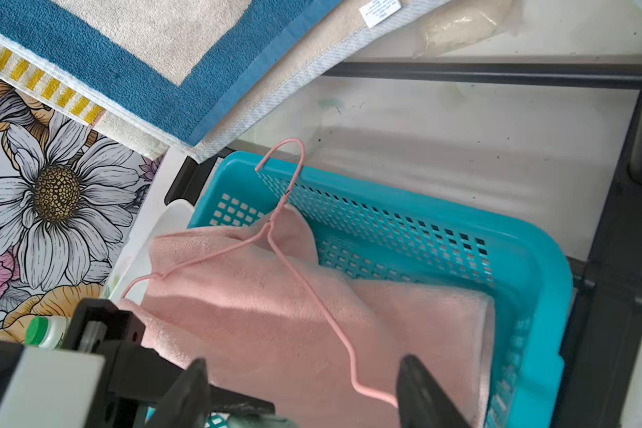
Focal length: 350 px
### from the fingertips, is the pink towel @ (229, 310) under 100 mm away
Nope

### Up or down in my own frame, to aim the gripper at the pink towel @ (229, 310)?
down

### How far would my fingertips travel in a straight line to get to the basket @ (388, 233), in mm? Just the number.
240

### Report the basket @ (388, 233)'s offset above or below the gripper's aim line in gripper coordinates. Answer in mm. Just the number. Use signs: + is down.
103

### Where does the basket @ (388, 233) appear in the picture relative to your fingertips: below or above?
Above

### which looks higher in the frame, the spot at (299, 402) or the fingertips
The fingertips

